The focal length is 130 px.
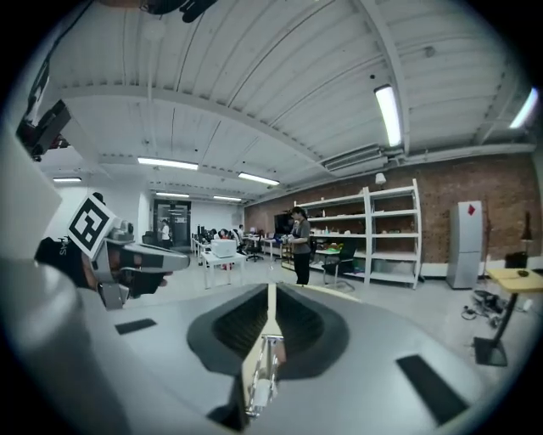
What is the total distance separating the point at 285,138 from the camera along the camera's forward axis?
2.064 meters

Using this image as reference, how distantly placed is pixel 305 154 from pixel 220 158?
193.3 cm

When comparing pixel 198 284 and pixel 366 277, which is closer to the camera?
pixel 366 277

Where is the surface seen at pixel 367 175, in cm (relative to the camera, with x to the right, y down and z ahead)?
(239.3, -111.3, 269.3)

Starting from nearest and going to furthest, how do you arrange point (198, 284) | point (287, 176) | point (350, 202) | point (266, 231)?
point (198, 284) < point (350, 202) < point (287, 176) < point (266, 231)

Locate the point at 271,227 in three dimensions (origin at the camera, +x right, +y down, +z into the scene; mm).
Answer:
(-67, 325, 5395)

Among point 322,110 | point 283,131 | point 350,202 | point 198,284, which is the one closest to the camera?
point 322,110

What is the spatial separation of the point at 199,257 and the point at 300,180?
437.2 centimetres

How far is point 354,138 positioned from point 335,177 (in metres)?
1.409

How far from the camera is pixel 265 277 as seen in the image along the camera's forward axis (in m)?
3.016

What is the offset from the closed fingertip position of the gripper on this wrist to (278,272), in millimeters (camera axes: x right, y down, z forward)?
(171, 1378, 3219)

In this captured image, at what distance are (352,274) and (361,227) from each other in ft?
3.579

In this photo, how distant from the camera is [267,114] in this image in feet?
5.191

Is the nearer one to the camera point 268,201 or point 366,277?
point 366,277

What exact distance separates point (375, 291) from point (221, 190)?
5.596 meters

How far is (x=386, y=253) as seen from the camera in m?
2.081

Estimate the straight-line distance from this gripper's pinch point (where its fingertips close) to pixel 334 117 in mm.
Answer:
2389

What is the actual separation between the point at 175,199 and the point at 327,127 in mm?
6159

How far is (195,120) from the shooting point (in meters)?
1.493

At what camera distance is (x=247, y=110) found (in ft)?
4.891

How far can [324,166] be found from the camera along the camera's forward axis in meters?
2.872

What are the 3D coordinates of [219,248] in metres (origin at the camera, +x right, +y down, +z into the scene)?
(-0.811, 0.439, 1.837)

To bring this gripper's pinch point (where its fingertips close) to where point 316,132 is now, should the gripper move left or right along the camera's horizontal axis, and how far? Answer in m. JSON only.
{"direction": "right", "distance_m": 0.791}

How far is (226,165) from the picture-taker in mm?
3033

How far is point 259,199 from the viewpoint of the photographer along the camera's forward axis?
567.8cm

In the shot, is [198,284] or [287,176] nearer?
[198,284]

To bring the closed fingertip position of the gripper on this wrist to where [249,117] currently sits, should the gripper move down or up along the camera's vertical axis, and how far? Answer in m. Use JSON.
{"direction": "up", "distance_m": 1.563}
